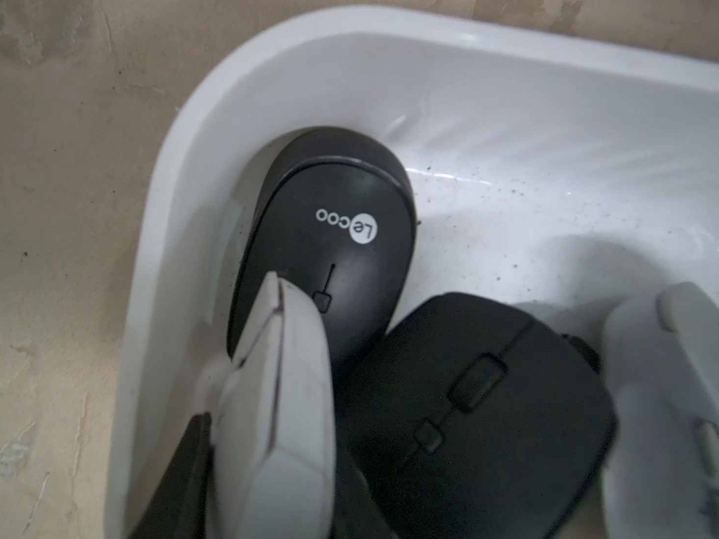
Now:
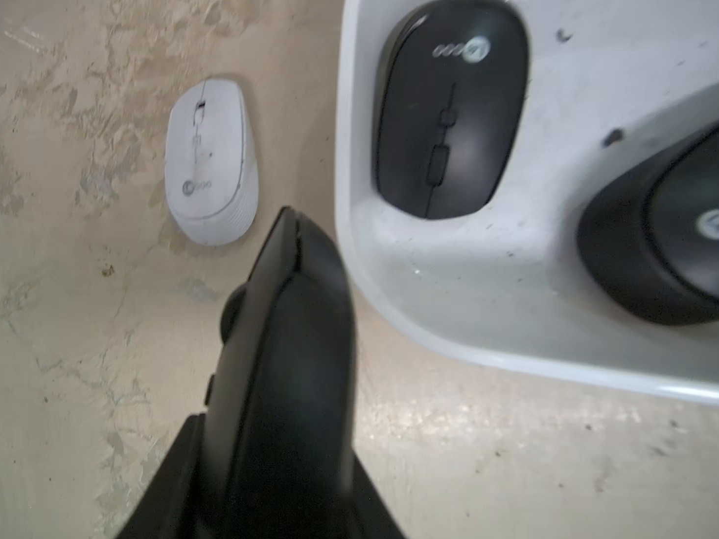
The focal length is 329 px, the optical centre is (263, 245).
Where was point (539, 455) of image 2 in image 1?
out of view
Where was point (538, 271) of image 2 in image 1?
hidden
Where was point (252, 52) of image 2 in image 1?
[52, 100]
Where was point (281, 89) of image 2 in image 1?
[93, 173]
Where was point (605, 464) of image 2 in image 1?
out of view
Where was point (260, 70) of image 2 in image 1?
[63, 133]
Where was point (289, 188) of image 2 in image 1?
[90, 317]
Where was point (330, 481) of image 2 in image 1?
on the gripper
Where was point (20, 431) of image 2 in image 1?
out of view
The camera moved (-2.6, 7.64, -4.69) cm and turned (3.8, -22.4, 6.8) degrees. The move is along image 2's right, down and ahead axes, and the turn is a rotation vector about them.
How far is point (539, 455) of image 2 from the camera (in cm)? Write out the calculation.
Match in image 1: out of view, so can't triangulate
Depth ≈ 15.7 cm
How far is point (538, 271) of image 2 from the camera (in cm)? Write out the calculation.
Match in image 1: hidden, so can't triangulate
Depth ≈ 15.4 cm
